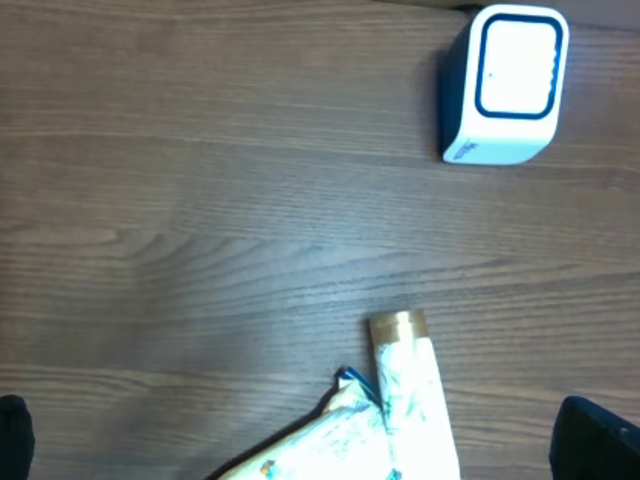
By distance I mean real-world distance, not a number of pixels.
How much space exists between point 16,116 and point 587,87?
0.57m

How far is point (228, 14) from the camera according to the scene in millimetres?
483

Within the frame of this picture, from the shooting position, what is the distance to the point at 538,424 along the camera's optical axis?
47.6 centimetres

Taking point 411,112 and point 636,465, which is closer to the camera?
point 636,465

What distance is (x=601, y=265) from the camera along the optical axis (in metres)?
0.51

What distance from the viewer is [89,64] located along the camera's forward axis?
17.85 inches

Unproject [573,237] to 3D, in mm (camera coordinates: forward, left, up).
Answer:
(509, -251, 2)

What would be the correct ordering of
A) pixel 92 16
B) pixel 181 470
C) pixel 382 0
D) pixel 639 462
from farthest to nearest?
pixel 382 0, pixel 92 16, pixel 181 470, pixel 639 462

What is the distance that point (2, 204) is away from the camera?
0.42m

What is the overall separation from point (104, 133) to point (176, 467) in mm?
305

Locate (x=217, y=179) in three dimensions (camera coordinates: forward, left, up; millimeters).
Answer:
(458, 96, 56)

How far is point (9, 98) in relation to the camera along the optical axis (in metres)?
0.44

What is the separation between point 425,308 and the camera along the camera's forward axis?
473 mm

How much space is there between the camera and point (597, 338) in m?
0.50

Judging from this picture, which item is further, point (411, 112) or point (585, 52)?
point (585, 52)

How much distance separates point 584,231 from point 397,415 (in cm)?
27.1

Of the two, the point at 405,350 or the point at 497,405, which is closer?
the point at 405,350

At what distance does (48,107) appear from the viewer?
441mm

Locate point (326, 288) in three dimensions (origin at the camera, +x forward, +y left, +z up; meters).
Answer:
(0.460, -0.005, -0.045)

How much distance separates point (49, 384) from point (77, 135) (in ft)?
0.73

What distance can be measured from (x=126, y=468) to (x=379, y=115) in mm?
398

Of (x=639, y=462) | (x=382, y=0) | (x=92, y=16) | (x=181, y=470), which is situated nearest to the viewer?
(x=639, y=462)

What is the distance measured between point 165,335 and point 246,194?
0.482ft
